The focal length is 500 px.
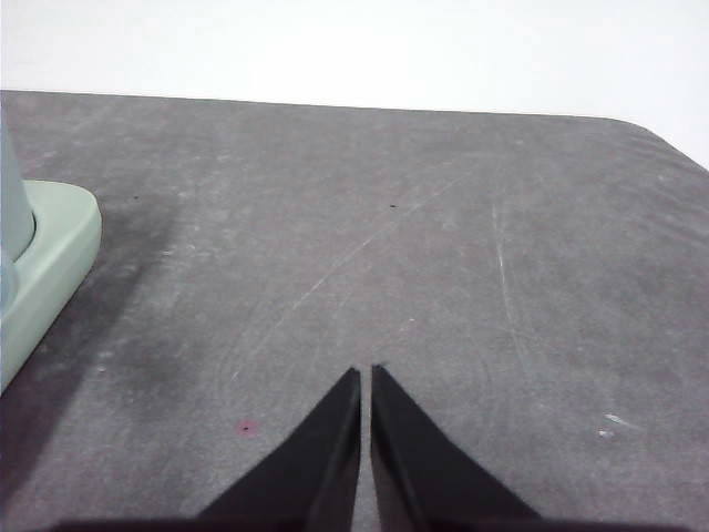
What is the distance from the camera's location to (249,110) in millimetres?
648

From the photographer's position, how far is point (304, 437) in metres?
0.09

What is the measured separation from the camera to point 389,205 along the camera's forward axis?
1.485ft

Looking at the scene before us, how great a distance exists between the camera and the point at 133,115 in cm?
59.8

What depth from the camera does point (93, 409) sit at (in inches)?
9.83

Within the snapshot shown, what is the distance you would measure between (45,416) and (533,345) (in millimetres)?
270

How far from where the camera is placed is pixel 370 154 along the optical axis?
55.2 cm

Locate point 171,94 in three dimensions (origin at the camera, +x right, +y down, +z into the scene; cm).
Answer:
(-25.7, -22.7, 67.1)

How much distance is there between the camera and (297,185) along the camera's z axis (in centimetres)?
47.4

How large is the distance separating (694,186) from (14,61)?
32.51 inches

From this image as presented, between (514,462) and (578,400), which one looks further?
(578,400)

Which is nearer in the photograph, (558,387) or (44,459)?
(44,459)

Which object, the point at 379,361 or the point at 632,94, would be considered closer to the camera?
the point at 379,361

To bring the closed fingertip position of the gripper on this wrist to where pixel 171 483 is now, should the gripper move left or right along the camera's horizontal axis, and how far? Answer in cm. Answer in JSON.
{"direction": "left", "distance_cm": 8.5}

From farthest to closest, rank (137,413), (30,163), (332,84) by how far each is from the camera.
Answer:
(332,84) → (30,163) → (137,413)

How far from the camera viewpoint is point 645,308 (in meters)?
0.35

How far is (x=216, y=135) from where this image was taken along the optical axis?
0.56 m

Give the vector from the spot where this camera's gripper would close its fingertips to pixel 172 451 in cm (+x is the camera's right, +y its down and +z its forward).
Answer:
(-9.0, 5.7, 11.0)

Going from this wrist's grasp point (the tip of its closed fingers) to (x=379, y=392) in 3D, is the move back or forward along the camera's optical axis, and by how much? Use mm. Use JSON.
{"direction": "back", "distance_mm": 18}

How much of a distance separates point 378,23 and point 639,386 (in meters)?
0.53

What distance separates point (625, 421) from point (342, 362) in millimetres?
155

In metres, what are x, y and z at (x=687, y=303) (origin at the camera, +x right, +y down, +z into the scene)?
(0.232, 0.028, 0.360)

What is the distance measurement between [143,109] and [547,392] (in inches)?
22.41

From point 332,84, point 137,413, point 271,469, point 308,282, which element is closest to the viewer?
point 271,469

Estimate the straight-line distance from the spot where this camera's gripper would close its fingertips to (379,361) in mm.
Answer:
170

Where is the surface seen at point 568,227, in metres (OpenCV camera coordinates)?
(0.181, -0.032, 0.441)

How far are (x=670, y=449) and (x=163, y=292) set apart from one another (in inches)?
12.05
